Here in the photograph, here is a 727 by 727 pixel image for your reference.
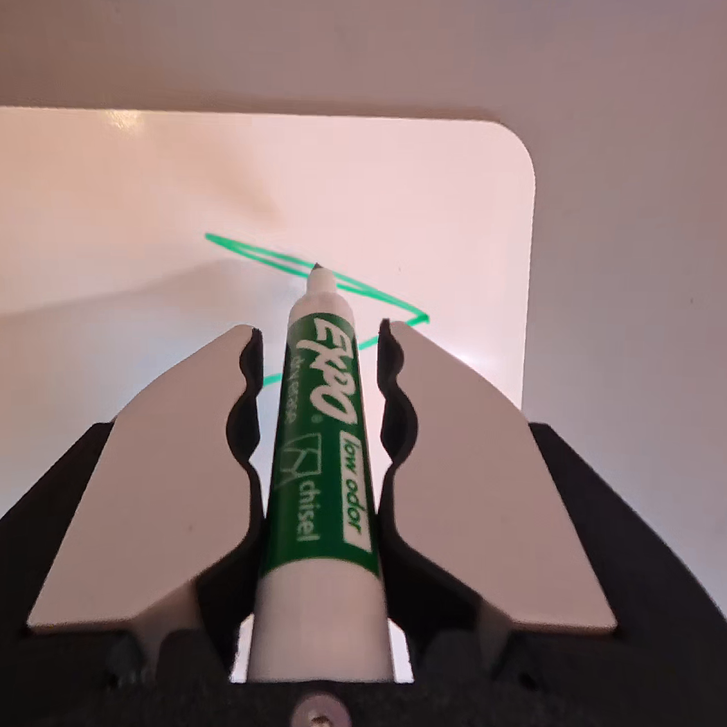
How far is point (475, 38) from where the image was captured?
171mm

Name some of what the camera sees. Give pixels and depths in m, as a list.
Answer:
- green marker (315, 466): 0.080 m

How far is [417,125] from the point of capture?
16.9 centimetres

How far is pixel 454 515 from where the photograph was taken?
77 millimetres

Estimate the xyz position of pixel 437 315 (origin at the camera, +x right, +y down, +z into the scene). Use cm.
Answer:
(2.4, -1.7, 18.3)

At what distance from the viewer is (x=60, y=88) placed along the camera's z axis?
0.448ft

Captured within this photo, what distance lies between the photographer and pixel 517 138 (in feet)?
0.591

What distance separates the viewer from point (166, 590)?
6.3 cm

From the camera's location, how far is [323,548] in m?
0.069

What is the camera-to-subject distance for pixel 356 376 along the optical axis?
4.17 inches

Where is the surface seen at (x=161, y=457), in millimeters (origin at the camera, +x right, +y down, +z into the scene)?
(-34, 16, 83)
